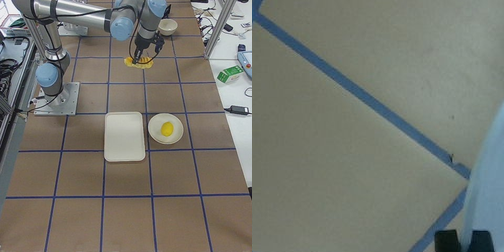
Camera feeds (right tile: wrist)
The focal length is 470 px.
the point at 489,70 depth ... 39 centimeters
the point at 373,244 depth ... 50 centimeters
the point at 335,126 distance to camera ... 47 centimeters
more remote of the point at 255,157 and the point at 440,91 ... the point at 255,157
range to the point at 488,168 ... 18 centimeters
the point at 440,94 distance to camera ... 41 centimeters
the point at 335,126 distance from the point at 488,168 ... 30 centimeters
distance between the point at 489,70 and the point at 373,244 ... 23 centimeters
